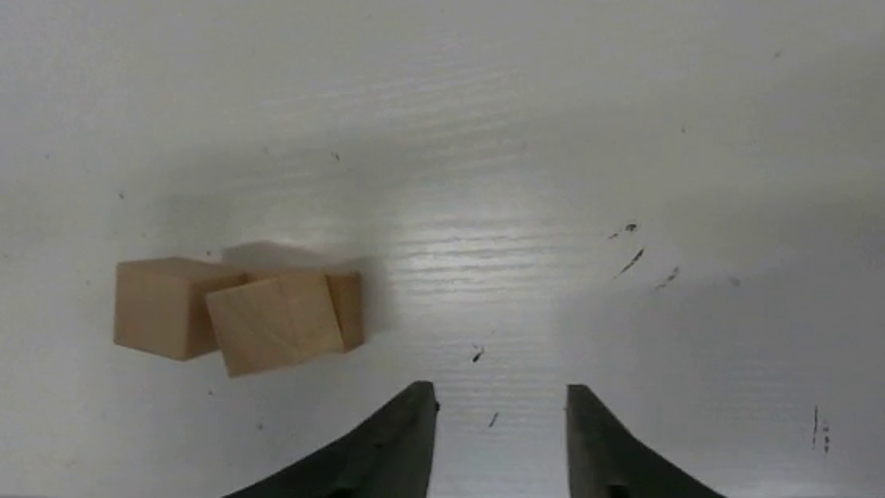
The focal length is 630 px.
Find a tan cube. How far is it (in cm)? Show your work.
Pixel: (271, 322)
Edge pixels: (216, 338), (331, 308)
Apparent size = √((331 − 216)² + (338 − 308)²) = 119 px
Real size ≈ 3.9 cm
Distance = focal length × real size / apparent size = 630 × 3.9 / 119 = 20.6 cm
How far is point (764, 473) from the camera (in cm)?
22.3
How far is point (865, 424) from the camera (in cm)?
21.3
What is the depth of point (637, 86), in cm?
20.9
